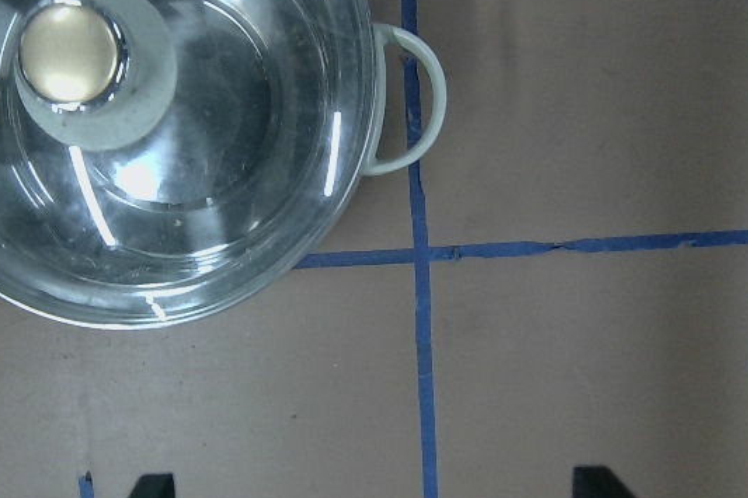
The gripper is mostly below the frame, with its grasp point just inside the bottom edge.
left/right shift for the lid @ (221, 108): 2.9 inches left
forward gap from the gripper tips along the gripper's axis to the lid @ (221, 108): 9.6 inches
